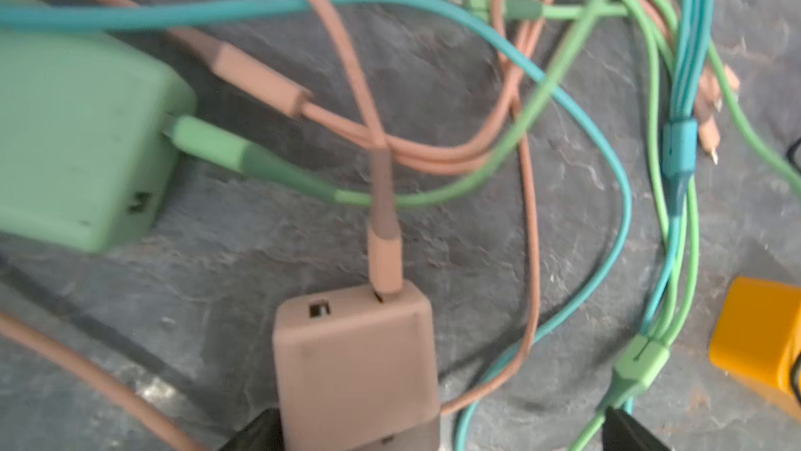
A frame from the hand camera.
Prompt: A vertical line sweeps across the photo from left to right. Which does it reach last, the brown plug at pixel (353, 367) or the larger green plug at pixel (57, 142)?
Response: The brown plug.

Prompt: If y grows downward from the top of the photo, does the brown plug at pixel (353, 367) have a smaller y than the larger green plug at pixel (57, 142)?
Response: No.

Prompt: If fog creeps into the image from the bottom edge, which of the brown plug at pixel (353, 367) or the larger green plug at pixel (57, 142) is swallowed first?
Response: The brown plug.

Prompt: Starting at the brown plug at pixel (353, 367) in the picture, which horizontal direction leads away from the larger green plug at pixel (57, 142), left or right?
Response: Right.

